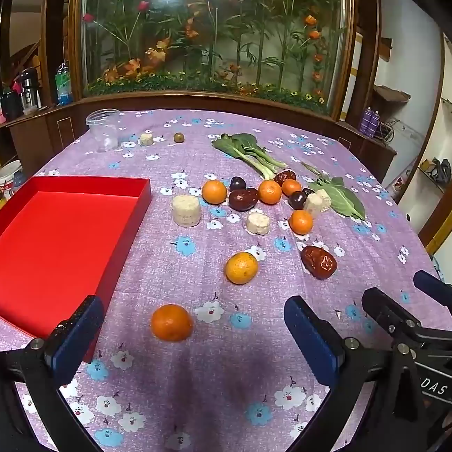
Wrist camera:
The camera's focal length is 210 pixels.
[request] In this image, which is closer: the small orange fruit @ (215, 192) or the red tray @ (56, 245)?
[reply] The red tray.
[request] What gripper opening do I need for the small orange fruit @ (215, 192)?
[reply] 1.4 in.
